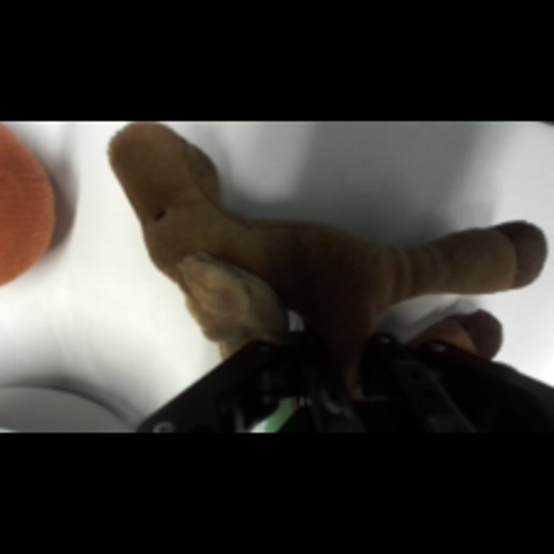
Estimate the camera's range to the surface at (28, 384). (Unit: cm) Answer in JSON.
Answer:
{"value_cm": 19.5}
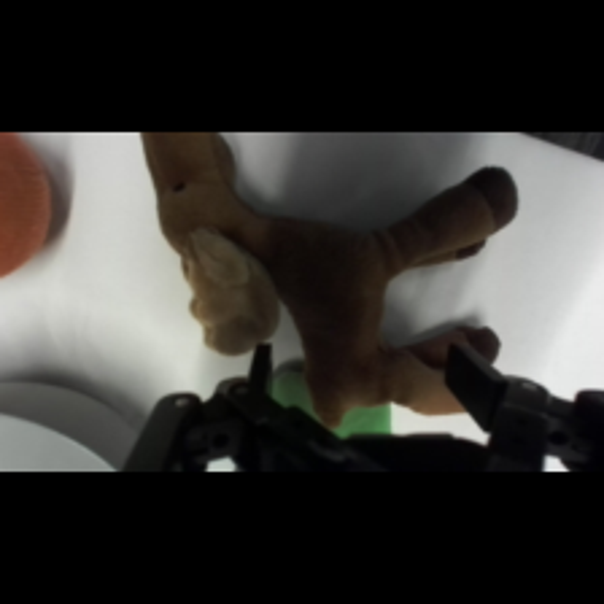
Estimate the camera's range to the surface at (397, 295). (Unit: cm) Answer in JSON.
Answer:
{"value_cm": 21.3}
